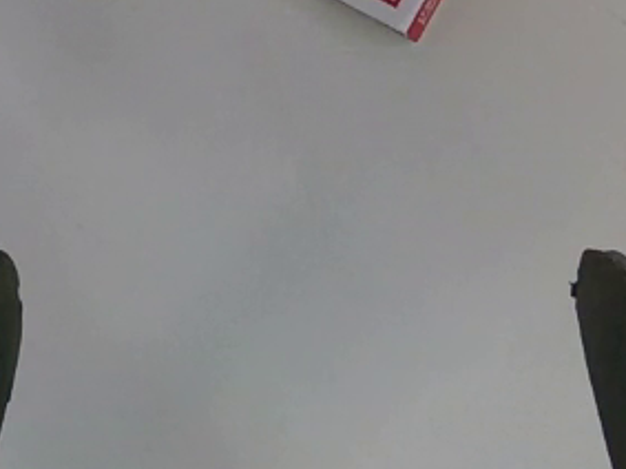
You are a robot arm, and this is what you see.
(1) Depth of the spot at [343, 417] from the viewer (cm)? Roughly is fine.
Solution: ~29cm
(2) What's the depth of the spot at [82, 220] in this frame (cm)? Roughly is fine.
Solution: ~32cm
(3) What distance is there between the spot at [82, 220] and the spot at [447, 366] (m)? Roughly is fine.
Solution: ~0.13m
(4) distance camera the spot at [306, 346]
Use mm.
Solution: ~295mm
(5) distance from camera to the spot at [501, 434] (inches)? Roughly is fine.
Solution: ~11in
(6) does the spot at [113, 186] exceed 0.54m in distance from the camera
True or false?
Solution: False
